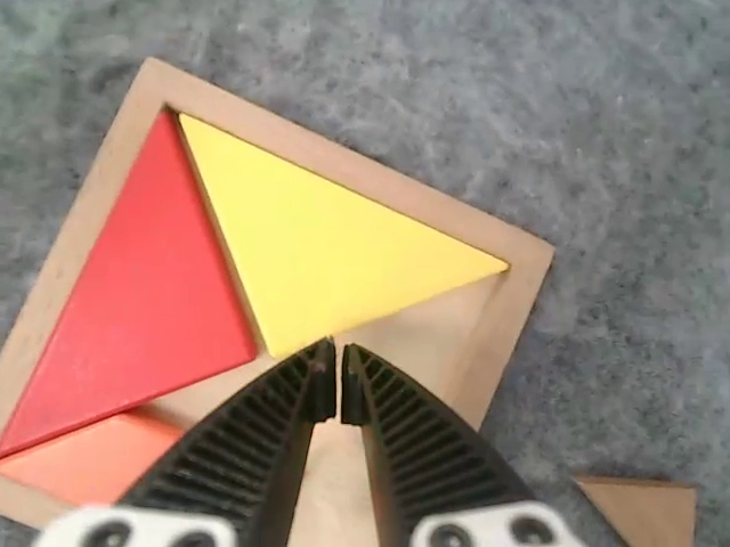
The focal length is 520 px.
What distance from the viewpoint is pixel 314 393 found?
0.368ft

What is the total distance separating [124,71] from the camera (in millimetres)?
142

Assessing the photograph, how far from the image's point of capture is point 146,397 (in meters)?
0.131

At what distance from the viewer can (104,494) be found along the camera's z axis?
0.130 meters

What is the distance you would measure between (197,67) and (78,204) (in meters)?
0.049

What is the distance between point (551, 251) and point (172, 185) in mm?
103

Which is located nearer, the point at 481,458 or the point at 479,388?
the point at 481,458

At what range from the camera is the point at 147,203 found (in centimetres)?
13.4

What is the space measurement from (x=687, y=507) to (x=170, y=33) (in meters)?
0.196

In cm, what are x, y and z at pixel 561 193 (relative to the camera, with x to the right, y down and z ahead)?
(5.9, -2.2, 15.1)

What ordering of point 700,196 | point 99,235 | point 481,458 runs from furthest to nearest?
point 700,196 > point 99,235 > point 481,458

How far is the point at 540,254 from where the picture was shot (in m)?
0.143

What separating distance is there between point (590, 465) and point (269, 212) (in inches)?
4.58

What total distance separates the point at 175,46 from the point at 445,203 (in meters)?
0.086

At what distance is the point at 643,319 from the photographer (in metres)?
0.153

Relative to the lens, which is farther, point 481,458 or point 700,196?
point 700,196

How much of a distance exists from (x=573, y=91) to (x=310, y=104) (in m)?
0.076

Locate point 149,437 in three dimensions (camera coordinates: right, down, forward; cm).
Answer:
(-5.3, 4.3, 13.1)

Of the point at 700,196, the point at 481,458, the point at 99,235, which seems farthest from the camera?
the point at 700,196

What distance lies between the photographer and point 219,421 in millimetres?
95

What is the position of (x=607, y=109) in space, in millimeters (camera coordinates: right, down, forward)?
(72, -46, 152)

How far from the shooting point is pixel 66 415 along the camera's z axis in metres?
0.129
